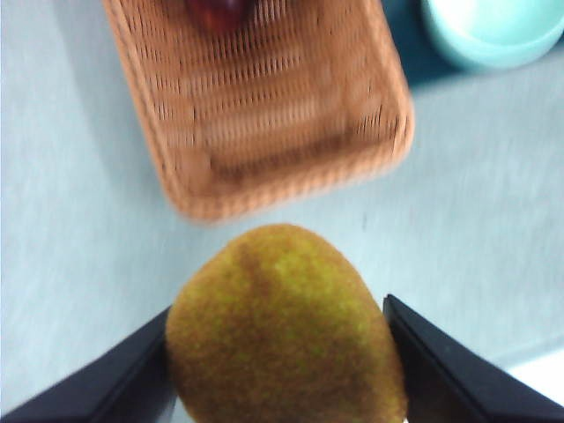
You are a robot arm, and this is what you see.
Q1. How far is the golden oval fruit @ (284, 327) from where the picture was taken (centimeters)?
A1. 8.5 centimeters

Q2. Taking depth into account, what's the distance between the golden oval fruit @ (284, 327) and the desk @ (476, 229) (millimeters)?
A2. 328 millimeters

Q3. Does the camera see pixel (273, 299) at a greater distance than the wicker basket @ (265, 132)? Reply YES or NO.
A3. NO

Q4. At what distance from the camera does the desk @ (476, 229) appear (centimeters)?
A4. 36.5 centimeters

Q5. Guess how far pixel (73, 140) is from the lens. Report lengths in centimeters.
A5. 35.6 centimeters

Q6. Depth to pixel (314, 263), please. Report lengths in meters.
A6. 0.094 meters

